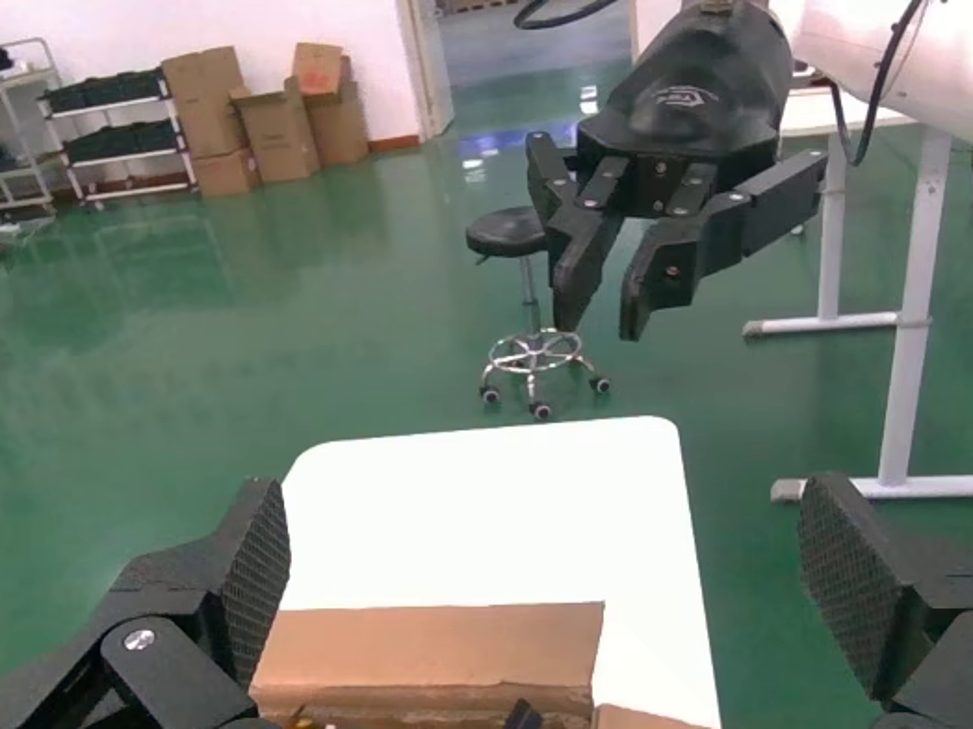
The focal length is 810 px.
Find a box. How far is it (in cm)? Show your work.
Position in the image: (229, 175)
Edge pixels: (198, 181), (256, 168)
Size in the image = sqrt((256 - 198)^2 + (181 - 168)^2) = 59 px
Actual size: about 39.7 cm
Distance = focal length * actual size / size in the image = 810 * 39.7 / 59 = 545.0 cm
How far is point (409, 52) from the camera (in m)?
5.313
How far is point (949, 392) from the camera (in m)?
2.325
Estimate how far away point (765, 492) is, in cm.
206.1
